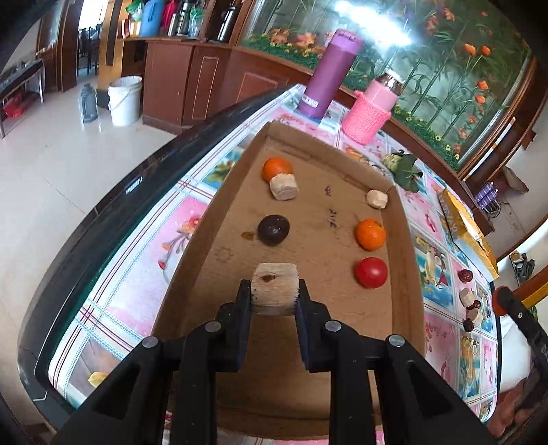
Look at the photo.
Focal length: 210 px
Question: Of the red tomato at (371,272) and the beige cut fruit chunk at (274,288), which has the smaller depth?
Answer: beige cut fruit chunk

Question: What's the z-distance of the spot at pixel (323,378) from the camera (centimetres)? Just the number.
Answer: 12.9

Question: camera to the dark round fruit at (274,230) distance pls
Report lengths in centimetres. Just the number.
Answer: 17.0

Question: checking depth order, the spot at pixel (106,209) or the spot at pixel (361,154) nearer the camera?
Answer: spot at pixel (106,209)

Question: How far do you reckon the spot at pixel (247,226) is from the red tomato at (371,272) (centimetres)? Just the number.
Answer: 12.1

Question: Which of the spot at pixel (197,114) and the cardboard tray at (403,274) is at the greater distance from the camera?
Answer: spot at pixel (197,114)

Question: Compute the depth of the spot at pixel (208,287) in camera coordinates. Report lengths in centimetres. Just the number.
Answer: 14.4

